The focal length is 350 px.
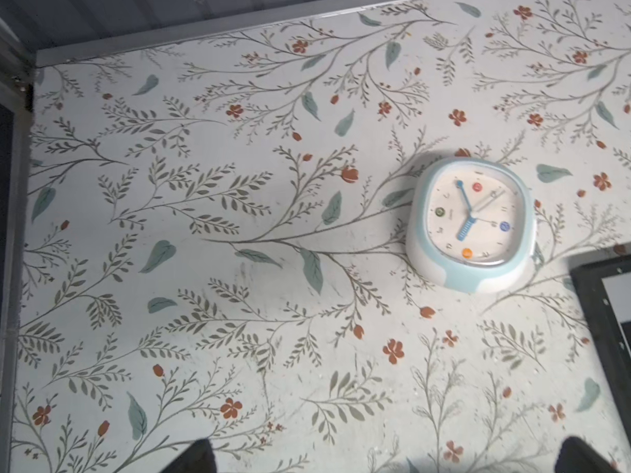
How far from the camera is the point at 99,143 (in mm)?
373

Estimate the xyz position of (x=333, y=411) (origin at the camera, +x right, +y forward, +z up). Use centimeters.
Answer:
(1.5, 25.6, -12.2)

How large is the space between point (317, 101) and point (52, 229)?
0.25m

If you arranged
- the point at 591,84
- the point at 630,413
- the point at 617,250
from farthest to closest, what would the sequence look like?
the point at 591,84 → the point at 617,250 → the point at 630,413

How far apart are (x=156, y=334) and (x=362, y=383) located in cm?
16.7

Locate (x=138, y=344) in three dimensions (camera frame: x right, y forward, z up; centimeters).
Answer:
(-13.4, 30.2, -8.0)

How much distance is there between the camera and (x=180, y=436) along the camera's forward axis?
0.27m

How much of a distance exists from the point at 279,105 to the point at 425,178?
165 mm

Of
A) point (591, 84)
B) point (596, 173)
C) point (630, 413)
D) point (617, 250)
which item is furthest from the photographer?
point (591, 84)

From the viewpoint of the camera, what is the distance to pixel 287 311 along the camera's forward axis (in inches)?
11.33

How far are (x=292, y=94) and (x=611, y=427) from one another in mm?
379

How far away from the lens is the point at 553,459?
0.700 ft

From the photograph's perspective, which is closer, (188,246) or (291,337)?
(291,337)

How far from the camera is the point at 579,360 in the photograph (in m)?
0.23

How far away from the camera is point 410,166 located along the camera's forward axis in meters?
0.31

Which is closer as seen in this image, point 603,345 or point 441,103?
point 603,345

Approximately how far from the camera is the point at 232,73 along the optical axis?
14.85 inches

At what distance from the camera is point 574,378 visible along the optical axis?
0.23 metres

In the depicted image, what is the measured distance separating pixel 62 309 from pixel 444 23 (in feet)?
1.40

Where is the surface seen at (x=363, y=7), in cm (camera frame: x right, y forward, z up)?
(5.6, 38.6, 22.9)

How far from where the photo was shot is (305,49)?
0.37 metres

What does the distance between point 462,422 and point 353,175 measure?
21.1 centimetres

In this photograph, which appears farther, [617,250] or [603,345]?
[617,250]
